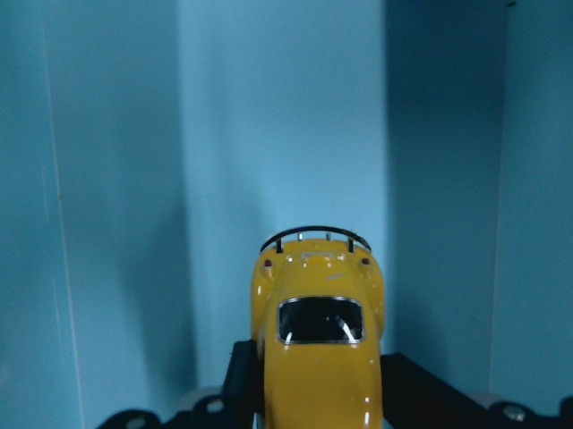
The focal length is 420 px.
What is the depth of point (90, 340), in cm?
20.7
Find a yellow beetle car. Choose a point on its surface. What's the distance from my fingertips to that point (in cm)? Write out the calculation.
Where the fingertips would meet: at (319, 364), depth ≈ 16.0 cm
Yellow beetle car: at (317, 286), depth ≈ 13.8 cm
Forward = object depth − fingertip depth = 13.8 − 16.0 = -2.2 cm
Right of the fingertips ≈ -0.2 cm
Down from the fingertips ≈ -3.4 cm
Total distance = √(forward² + right² + down²) = √((-2.2)² + (-0.2)² + (-3.4)²) = 4.1 cm
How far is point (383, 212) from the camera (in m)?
0.211
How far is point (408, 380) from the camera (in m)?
0.123
